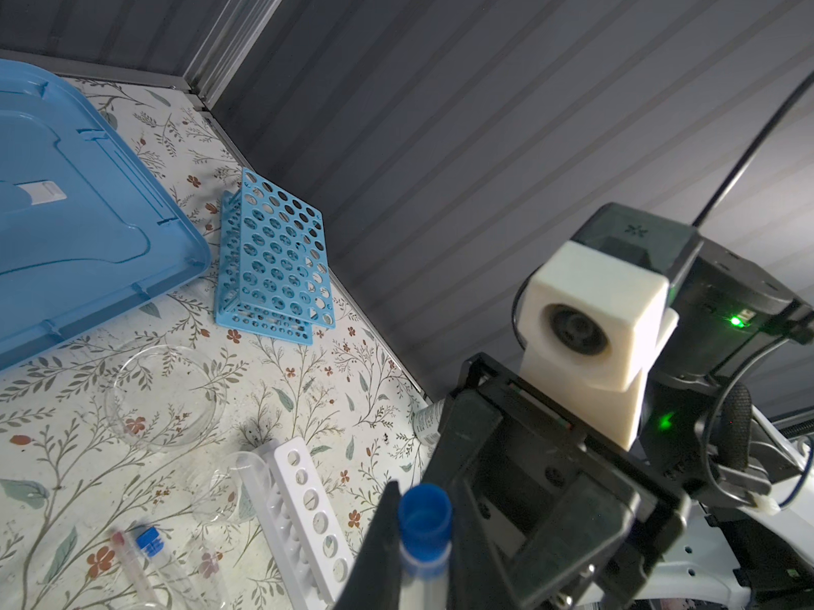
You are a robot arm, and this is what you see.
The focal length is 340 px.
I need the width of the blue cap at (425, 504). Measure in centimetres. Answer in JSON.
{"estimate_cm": 1.2}
